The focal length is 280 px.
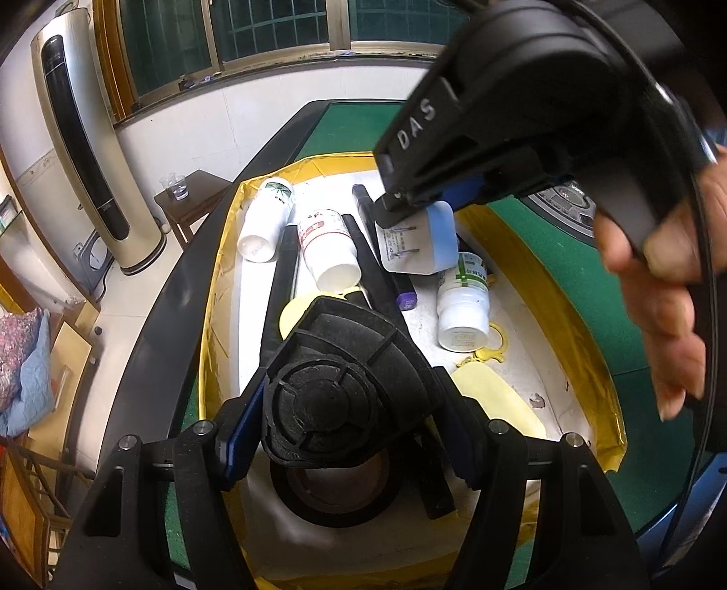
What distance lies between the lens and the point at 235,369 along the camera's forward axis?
14.4cm

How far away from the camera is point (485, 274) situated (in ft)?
0.502

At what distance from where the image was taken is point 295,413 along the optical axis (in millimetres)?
85

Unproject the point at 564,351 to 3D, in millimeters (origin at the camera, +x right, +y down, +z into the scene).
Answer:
(120, 30, 120)

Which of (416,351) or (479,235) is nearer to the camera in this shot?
(416,351)

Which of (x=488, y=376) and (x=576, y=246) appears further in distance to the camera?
(x=576, y=246)

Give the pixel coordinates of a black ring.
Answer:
(336, 494)

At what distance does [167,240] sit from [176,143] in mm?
620

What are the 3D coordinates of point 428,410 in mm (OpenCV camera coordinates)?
(28, 40, 91)

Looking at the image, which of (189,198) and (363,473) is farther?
(189,198)

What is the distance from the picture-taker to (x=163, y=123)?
40.64 inches

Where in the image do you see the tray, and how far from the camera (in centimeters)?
[562,326], 12.3 centimeters

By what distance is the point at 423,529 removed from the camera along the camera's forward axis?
0.093 metres

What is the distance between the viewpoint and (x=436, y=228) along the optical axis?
131mm

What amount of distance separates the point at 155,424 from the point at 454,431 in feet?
0.535

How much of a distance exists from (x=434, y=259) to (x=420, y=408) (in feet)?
0.253

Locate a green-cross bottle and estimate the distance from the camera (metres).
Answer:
(463, 304), 0.140 metres

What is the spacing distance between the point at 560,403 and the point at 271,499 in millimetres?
160

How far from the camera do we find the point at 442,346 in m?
0.155

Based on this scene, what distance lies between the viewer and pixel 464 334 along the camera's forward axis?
13.8 centimetres
